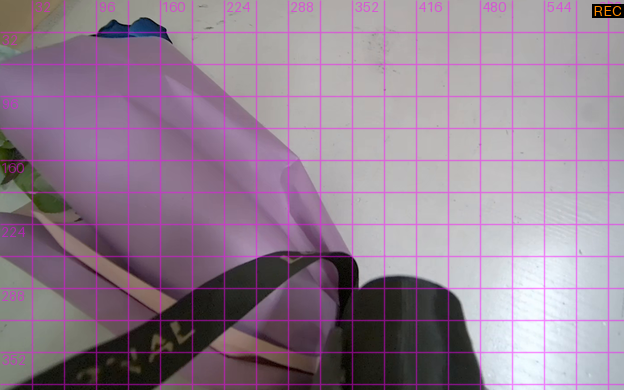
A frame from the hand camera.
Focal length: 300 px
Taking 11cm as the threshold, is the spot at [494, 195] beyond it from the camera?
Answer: yep
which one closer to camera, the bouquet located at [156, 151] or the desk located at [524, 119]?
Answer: The bouquet is closer.
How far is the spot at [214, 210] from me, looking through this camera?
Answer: 14.9cm from the camera.
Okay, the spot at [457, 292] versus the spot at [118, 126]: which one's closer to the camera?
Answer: the spot at [118, 126]
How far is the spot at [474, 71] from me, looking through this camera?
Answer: Close to 25.7cm.
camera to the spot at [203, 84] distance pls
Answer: The depth is 19.1cm.
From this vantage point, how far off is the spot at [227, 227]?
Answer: Close to 14.9cm.
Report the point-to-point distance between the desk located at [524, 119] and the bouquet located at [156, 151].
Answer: About 27.2cm.
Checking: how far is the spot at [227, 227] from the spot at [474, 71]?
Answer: The distance is about 25.3cm.
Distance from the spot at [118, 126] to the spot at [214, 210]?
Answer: Roughly 5.4cm.
